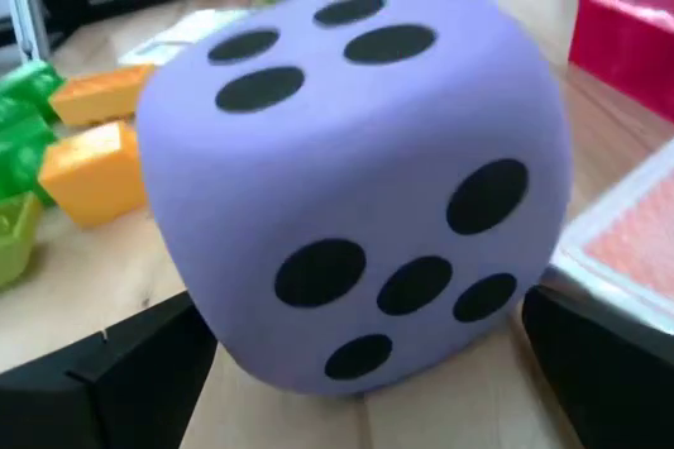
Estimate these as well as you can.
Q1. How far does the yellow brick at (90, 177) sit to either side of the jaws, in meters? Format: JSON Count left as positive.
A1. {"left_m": 0.120}

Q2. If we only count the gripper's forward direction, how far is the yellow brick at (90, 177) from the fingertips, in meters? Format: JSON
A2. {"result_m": 0.082}

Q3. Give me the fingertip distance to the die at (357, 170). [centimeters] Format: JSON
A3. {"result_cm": 5.9}

